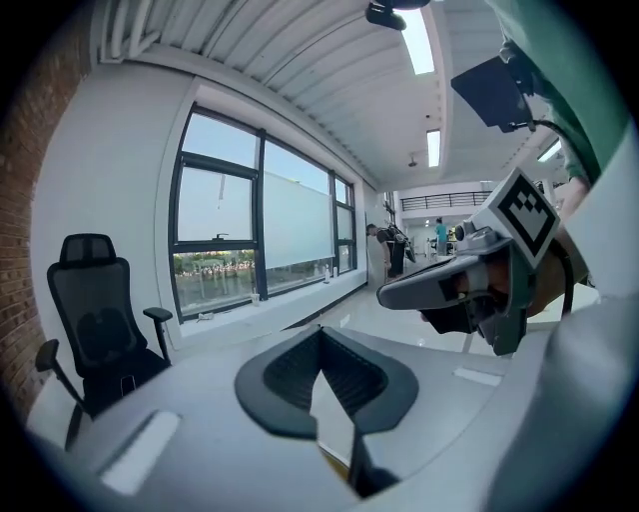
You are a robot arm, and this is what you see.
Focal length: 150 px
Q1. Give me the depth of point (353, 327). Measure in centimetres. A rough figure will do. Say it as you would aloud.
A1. one hundred seventy-two centimetres

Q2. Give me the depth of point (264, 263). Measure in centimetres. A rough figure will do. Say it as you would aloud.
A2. one hundred seventy centimetres

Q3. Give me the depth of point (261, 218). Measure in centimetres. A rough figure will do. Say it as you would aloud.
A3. one hundred sixty-six centimetres

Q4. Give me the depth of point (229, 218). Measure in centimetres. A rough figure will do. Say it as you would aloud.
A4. one hundred forty-two centimetres

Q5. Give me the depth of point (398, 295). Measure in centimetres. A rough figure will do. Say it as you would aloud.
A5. fifteen centimetres

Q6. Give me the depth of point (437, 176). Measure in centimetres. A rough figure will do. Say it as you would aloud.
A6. three hundred twelve centimetres

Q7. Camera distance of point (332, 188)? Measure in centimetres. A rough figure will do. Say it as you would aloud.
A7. two hundred ninety-two centimetres

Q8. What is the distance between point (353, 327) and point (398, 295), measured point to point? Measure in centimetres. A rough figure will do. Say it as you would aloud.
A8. one hundred eighty-one centimetres

